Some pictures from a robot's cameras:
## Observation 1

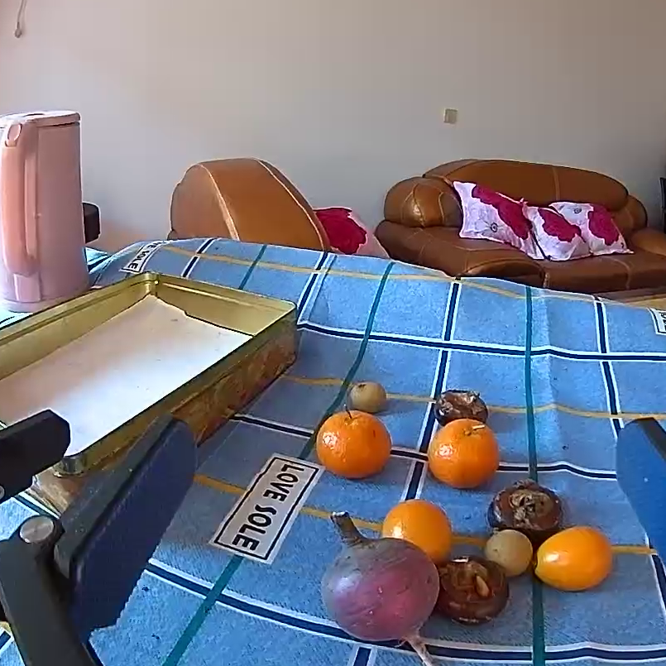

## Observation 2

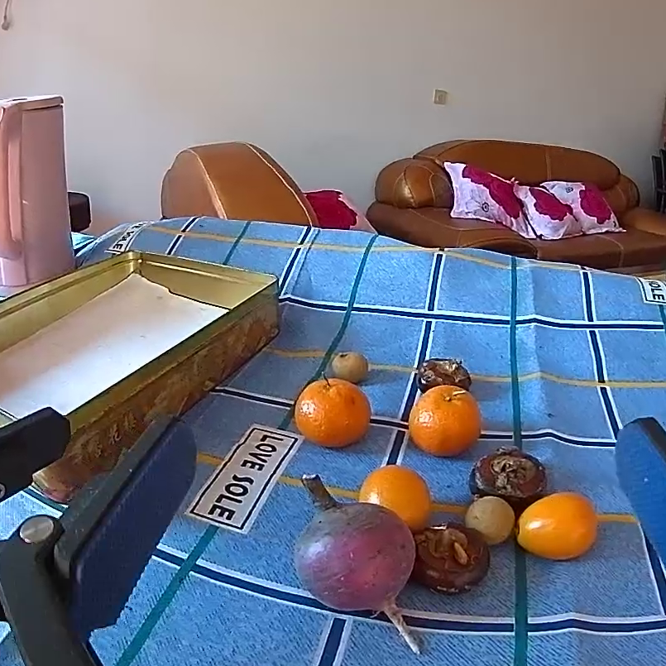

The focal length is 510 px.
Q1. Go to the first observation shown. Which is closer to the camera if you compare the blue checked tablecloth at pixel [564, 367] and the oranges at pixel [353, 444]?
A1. The oranges is the nearer one.

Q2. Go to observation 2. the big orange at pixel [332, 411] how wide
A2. About 4.9 centimetres, judging by the image.

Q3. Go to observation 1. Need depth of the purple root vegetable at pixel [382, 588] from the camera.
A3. I'd say 17.8 centimetres.

